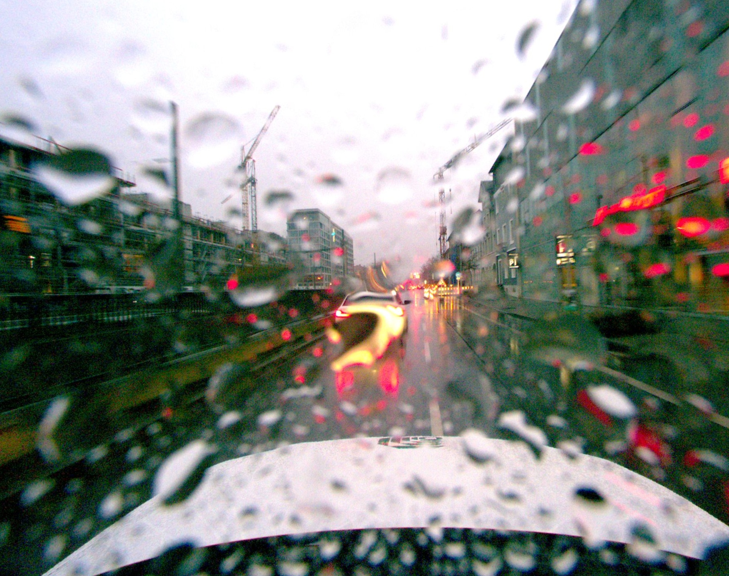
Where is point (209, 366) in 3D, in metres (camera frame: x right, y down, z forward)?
(-2.35, 1.20, 6.41)

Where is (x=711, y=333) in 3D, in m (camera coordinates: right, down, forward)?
(8.96, 1.17, 9.39)

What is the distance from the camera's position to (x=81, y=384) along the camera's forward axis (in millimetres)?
4470

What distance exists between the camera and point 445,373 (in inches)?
1513

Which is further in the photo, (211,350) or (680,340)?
(680,340)

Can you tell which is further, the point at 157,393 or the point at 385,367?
the point at 385,367

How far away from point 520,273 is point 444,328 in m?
9.17

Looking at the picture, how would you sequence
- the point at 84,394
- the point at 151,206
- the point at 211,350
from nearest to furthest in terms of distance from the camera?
the point at 84,394 < the point at 211,350 < the point at 151,206

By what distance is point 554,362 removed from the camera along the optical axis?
751 centimetres

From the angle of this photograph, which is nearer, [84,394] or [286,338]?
[84,394]

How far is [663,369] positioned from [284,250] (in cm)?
3015

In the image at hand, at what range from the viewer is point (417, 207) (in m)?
38.8

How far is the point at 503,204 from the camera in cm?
4362

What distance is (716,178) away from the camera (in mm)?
12069

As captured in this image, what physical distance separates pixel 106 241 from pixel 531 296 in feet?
200

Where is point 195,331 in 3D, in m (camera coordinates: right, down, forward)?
(-2.58, 0.66, 6.48)

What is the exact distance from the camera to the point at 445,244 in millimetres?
38961

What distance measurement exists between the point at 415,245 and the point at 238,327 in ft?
107

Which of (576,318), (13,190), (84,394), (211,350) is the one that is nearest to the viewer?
(84,394)

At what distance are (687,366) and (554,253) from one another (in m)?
23.2

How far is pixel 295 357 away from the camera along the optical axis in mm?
9316

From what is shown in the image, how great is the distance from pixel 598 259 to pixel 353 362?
1766cm

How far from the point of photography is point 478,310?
47274mm
